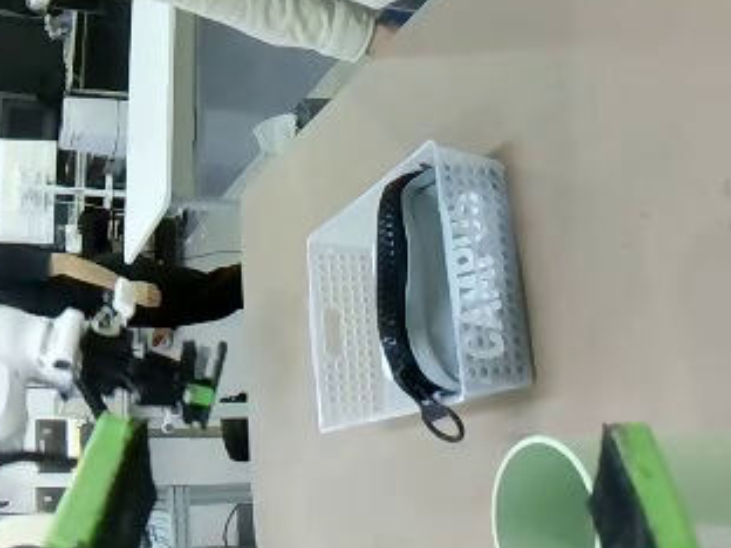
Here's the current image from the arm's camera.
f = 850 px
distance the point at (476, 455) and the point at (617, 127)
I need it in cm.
About 31.7 centimeters

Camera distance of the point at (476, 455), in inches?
About 29.1 inches

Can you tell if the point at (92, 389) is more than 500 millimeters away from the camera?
Yes

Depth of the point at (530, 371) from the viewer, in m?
About 0.666 meters

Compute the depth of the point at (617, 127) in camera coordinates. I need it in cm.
About 58.1 centimeters

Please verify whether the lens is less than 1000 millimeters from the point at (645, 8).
Yes

